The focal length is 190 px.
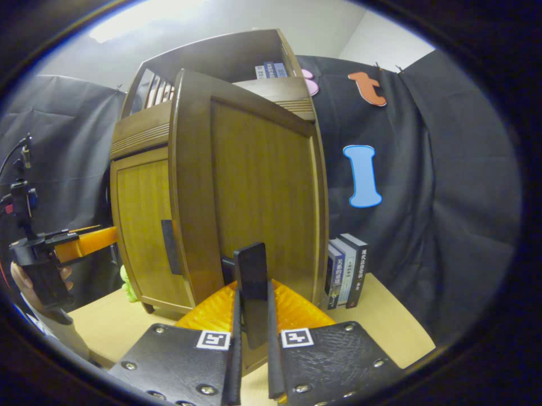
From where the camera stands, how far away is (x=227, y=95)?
0.455ft

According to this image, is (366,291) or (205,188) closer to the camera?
(205,188)

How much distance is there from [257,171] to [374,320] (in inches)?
16.52

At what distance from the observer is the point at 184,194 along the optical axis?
11.3 cm

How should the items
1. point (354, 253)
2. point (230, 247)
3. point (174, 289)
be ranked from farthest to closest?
point (354, 253) > point (174, 289) > point (230, 247)

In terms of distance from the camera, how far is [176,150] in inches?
4.23

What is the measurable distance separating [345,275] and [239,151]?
1.168ft

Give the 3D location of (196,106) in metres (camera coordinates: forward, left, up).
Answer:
(0.116, 0.057, 0.088)

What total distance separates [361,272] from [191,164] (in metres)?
0.388

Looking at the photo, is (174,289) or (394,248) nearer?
(174,289)

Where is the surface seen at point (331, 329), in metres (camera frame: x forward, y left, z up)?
(0.063, -0.031, -0.067)

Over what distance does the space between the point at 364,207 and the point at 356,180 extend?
0.097 metres

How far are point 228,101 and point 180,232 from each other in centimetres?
13.6

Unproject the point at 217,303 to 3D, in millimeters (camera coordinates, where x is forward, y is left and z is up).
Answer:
(95, 33, -72)

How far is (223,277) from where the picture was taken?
0.438ft

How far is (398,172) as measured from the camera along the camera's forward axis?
0.504 metres

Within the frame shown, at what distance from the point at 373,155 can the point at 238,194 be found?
54.1cm

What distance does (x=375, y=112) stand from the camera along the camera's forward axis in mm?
501

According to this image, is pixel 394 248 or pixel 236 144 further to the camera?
pixel 394 248

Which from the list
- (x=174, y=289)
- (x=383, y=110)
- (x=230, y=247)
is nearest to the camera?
(x=230, y=247)

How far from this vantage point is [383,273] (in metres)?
0.521

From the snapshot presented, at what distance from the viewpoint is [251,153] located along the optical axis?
16.2cm

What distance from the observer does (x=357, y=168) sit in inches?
20.33
